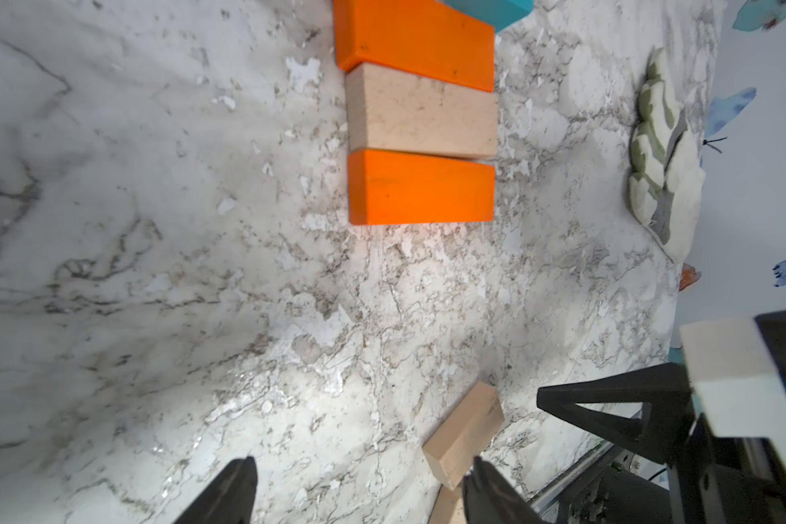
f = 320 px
To line the gripper up with the orange bar at (414,36), it needs to move 25 mm right.
In the tool frame, the up-or-down offset from the tool line to the orange bar at (414,36) is 117 mm up.
Along where the gripper points, the separation between its tips and the orange bar at (414,36) is 108 mm.
